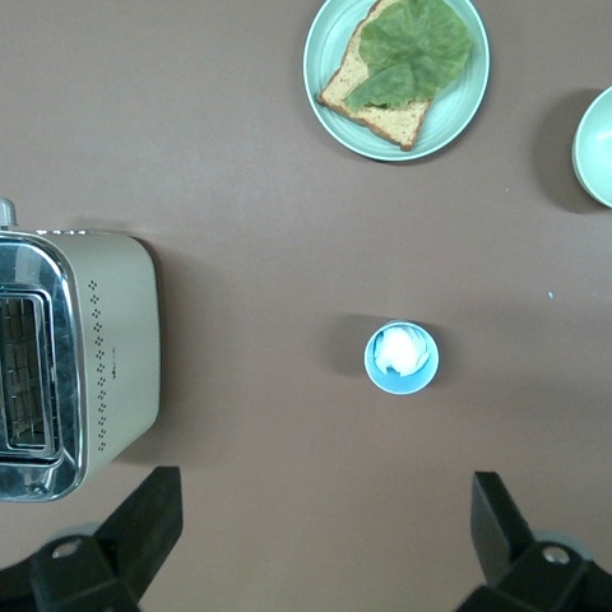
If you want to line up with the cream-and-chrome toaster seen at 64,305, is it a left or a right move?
Left.
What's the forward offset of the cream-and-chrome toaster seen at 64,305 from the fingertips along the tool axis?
About 273 mm.
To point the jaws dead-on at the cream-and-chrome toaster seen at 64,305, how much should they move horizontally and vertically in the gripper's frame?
Left: 249 mm, up: 44 mm.
